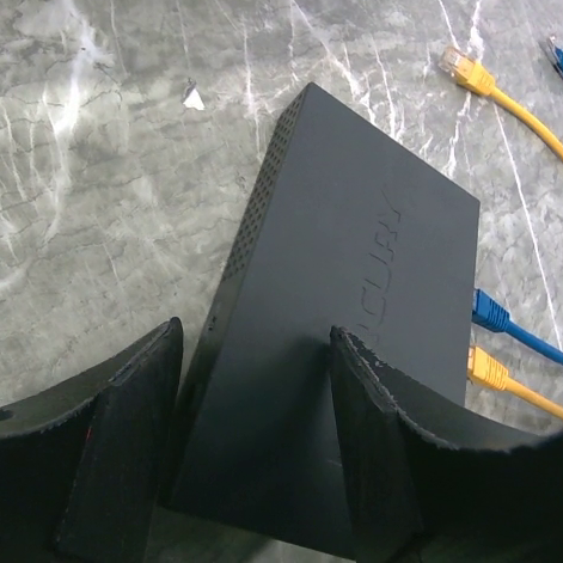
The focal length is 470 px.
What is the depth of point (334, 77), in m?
0.232
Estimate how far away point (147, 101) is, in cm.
17.5
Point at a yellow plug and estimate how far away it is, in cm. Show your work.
Position in the image: (461, 67)
Endpoints: (442, 56), (492, 88)
Size in the image = sqrt((492 - 442)^2 + (88 - 56)^2) = 59 px
True size ≈ 3.7 cm
Distance = focal length * true size / size in the image = 470 * 3.7 / 59 = 29.5 cm
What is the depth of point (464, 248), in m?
0.202
